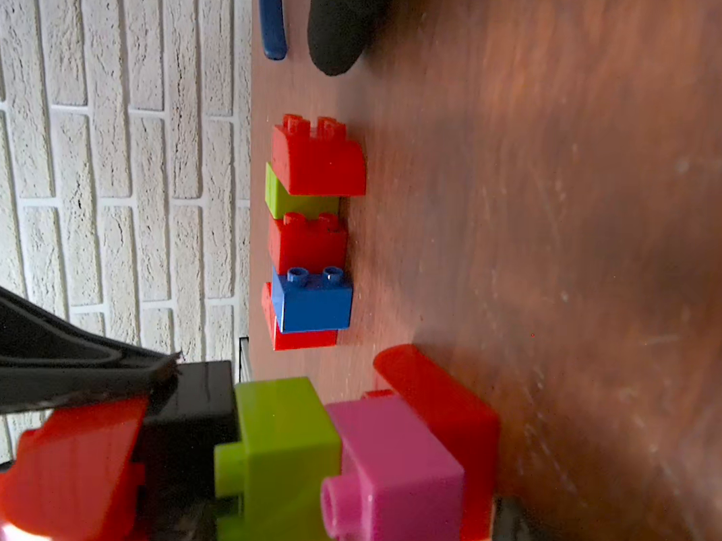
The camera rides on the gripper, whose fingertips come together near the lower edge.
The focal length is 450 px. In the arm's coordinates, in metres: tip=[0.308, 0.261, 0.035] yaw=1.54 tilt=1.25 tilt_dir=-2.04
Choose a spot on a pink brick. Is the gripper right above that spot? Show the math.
Pink brick: pixel (395, 516)
Going straight down, the gripper lands at: (363, 527)
Offset right in the picture ≈ 0.016 m
Offset up in the picture ≈ 0.011 m
Picture right, in the arm's axes = (cos(yaw), sin(yaw)) = (cos(1.54), sin(1.54)) = (0.031, 1.000)
Picture up, in the arm's axes = (-sin(yaw), cos(yaw)) = (-1.000, 0.031)
Move = offset right · picture right + offset up · picture up = 0.016 · (0.031, 1.000) + 0.011 · (-1.000, 0.031) = (-0.011, 0.016) m
Target = tip + move = (0.308, 0.261) + (-0.011, 0.016) = (0.297, 0.277) m
Length of the move = √((-0.011)² + 0.016²) = 0.019 m
Lined up (within 0.02 m)? 0.019 < 0.02, so yes
